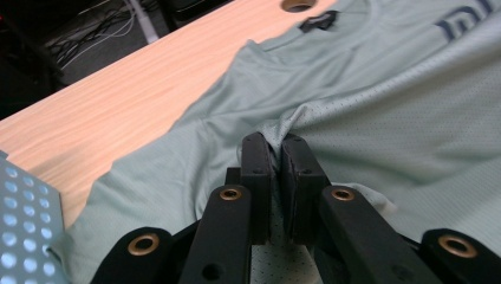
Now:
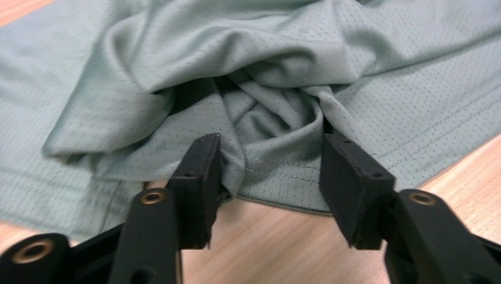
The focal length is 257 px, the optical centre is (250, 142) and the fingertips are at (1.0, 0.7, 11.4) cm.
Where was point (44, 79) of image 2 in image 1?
[154, 200]
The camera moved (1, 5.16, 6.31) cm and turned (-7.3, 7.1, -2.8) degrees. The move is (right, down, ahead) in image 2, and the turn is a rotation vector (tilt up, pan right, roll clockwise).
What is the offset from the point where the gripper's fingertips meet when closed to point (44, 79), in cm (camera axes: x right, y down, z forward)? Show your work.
Match in image 1: (154, 200)
Lens distortion: small
With the camera's turn undone = (154, 200) rotated by (7.3, -7.1, 2.8) degrees = (116, 163)
Parallax in y = 163 - 79 = 84 px
Pixels from centre = 163 - 142 = 21 px
Depth = (focal length * move down - pixels from centre * move ahead) / parallax = (257 * 5.16 - 21 * 6.31) / 84 = (1326.12 - 132.51) / 84 = 1193.61 / 84 = 14.2 cm
Right of the camera = (x - centre x) * depth / focal length = (44 - 250) * 14.2 / 257 = -11.4 cm
Down from the camera = (y - centre y) * depth / focal length = (79 - 142) * 14.2 / 257 = -3.5 cm
Offset = (right, down, depth) - fingertips = (-11.4, -3.5, 14.2) - (1.0, 0.7, 11.4) = (-12.4, -4.2, 2.8) cm
Between the fingers? no
